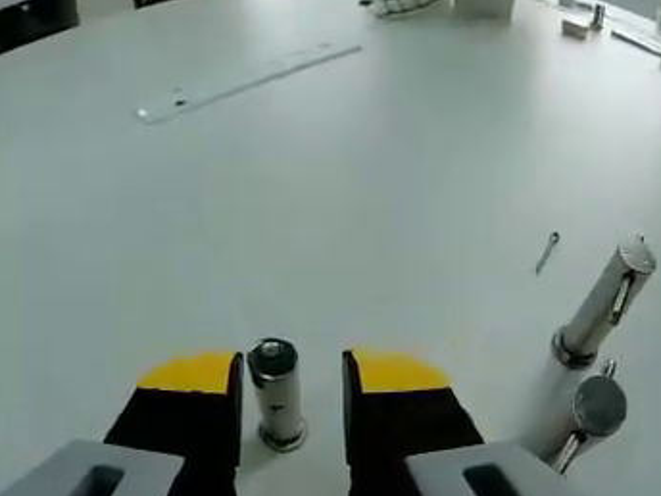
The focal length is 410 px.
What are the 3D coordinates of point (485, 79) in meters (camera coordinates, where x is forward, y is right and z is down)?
(0.417, 0.183, -0.185)

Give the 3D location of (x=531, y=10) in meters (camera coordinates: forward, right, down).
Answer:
(0.813, 0.532, -0.566)

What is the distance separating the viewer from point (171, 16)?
0.65m

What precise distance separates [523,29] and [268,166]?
2.152 feet

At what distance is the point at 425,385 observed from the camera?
9.8cm

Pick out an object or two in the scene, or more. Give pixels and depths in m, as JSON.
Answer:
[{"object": "bare pin", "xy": [273, 393], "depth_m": 0.110}]

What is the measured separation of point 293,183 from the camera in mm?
267

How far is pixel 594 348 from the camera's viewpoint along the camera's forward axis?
160 millimetres

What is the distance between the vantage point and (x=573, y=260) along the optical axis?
21.9 centimetres

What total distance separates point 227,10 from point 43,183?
567 mm

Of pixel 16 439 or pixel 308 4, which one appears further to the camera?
pixel 308 4

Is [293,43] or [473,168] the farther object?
[293,43]

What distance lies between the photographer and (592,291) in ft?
0.50

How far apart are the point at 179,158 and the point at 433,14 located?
2.016 ft

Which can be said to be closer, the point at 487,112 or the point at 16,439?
the point at 16,439

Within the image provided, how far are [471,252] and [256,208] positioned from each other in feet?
0.43

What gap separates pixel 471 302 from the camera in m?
0.20

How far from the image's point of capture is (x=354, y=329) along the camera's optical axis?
7.40 inches
